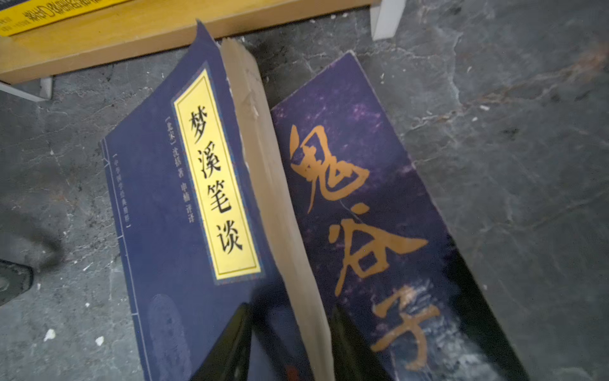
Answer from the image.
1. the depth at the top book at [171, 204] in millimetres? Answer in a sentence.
The top book at [171, 204] sits about 123 mm away.
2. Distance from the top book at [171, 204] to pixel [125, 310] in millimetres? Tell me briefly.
101 mm or so.
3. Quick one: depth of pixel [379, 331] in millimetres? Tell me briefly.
Depth: 107 mm.
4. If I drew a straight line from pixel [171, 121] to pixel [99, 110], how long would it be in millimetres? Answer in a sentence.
I get 112 mm.
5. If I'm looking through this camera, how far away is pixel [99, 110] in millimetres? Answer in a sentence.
I'd estimate 177 mm.
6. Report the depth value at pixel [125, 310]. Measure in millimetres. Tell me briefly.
Roughly 160 mm.
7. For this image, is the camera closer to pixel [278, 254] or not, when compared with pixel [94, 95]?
yes
